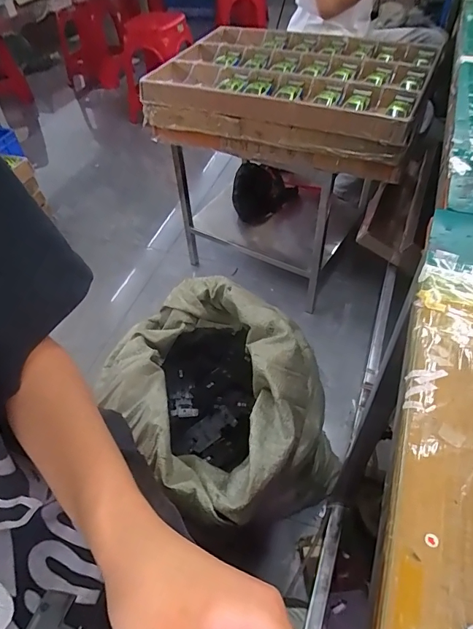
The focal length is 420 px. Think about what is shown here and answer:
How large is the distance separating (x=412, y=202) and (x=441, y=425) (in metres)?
1.107

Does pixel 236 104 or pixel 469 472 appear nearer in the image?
pixel 469 472

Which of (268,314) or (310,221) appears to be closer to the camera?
(268,314)

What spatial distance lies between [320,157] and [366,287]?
21.05 inches

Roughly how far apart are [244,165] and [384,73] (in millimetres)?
562

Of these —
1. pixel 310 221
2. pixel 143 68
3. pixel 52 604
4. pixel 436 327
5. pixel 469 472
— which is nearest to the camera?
pixel 52 604

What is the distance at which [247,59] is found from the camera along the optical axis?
3.550ft

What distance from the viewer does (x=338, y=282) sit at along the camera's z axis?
4.620 feet

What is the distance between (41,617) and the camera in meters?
0.178

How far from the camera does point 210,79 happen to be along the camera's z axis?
103.1 centimetres

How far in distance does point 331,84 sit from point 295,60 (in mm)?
182

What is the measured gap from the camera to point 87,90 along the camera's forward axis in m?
2.517

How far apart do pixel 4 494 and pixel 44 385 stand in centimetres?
7.9

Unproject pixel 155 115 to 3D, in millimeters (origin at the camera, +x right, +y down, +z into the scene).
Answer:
(-201, -494, 1045)

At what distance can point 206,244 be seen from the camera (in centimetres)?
144.6

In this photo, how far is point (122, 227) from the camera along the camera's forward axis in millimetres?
1781

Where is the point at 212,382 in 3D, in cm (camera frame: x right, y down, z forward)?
(-4.6, 12.8, 77.5)

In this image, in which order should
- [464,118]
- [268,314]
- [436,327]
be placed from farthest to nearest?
[268,314] > [464,118] > [436,327]

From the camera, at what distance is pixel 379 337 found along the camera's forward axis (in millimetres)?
1065

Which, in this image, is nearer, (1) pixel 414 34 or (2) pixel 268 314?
(2) pixel 268 314

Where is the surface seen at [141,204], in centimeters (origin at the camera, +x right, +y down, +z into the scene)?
(-41.8, -48.5, 184.6)

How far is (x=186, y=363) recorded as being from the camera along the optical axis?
80.8 centimetres

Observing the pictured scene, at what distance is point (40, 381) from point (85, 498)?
0.116 meters
